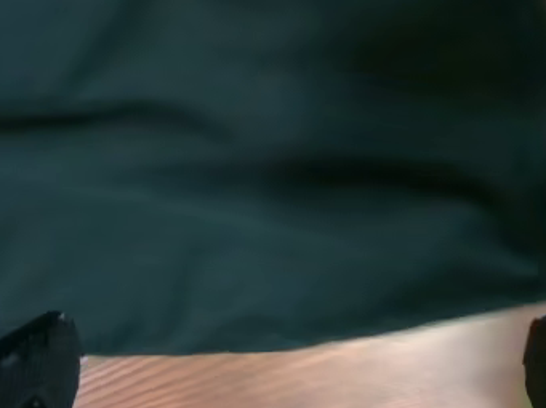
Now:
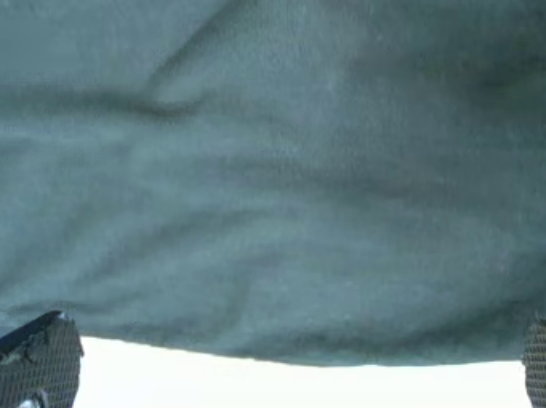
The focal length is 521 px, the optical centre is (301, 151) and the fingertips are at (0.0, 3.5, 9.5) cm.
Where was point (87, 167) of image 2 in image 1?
[9, 185]
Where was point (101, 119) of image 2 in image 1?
[19, 133]
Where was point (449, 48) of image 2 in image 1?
[351, 32]
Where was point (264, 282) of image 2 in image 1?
[210, 276]
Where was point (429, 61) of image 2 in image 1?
[335, 46]
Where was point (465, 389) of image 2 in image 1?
[422, 355]
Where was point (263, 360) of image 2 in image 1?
[218, 354]
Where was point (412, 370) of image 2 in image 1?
[368, 342]
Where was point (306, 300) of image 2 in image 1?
[255, 287]
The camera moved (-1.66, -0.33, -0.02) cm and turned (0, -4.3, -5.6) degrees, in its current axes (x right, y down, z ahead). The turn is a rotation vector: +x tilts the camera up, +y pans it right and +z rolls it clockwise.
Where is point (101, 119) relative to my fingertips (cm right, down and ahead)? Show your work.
Same point in image 1: (19, 133)
Lens distortion: small
Without the rotation = (19, 133) rotated by (0, 4.3, 5.6) degrees = (71, 109)
Parallax in x = 71 - 101 = -30 px
Pixels from centre = 71 - 301 = -230 px
Depth = (focal length · move right - pixels from centre · move ahead) / parallax = (521 · (-1.66) - (-230) · (-0.02)) / (-30) = (-864.86 - 4.6) / (-30) = -869.46 / (-30) = 29.0 cm
Right of the camera = (x - centre x) · depth / focal length = (101 - 301) · 29.0 / 521 = -11.1 cm
Down from the camera = (y - centre y) · depth / focal length = (119 - 151) · 29.0 / 521 = -1.8 cm
From the fingertips = (right, down, depth) - fingertips = (-11.1, -1.8, 29.0) - (0.0, 3.5, 9.5) = (-11.1, -5.3, 19.5) cm
Between the fingers? no
